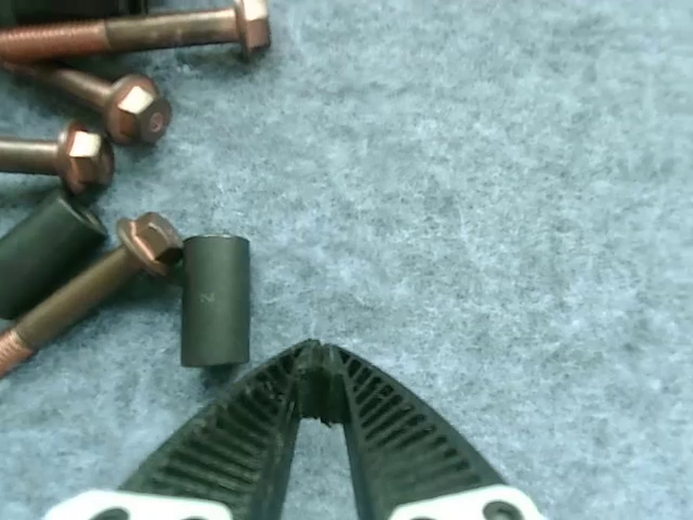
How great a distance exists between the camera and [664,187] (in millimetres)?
148

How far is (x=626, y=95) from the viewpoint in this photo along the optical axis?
0.500 ft

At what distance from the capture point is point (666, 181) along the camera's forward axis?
5.83 inches

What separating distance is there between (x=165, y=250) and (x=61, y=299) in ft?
0.10

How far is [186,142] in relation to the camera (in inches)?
5.78

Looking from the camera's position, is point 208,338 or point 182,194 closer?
point 208,338

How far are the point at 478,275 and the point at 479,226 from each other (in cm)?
1.5

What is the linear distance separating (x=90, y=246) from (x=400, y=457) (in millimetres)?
100

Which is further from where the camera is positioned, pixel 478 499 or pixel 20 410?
pixel 20 410

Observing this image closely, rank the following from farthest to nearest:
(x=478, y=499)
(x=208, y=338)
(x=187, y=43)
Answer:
(x=187, y=43), (x=208, y=338), (x=478, y=499)

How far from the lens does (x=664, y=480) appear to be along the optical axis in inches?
5.27

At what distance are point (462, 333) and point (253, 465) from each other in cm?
7.3

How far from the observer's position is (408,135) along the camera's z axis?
0.15 metres

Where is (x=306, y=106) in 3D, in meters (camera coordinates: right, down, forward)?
(-0.016, -0.047, 0.149)

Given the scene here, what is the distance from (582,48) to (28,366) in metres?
0.19

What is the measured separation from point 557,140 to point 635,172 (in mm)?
25

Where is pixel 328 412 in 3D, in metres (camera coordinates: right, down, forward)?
(-0.007, 0.035, 0.112)

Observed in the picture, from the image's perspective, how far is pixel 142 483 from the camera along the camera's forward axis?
7.8 centimetres

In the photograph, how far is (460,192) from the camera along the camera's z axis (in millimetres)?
146

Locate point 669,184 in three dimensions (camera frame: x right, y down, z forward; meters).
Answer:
(0.094, -0.023, 0.148)

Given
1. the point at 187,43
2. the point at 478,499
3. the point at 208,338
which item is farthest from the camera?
the point at 187,43

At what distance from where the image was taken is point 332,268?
141 mm

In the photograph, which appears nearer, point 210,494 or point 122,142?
point 210,494
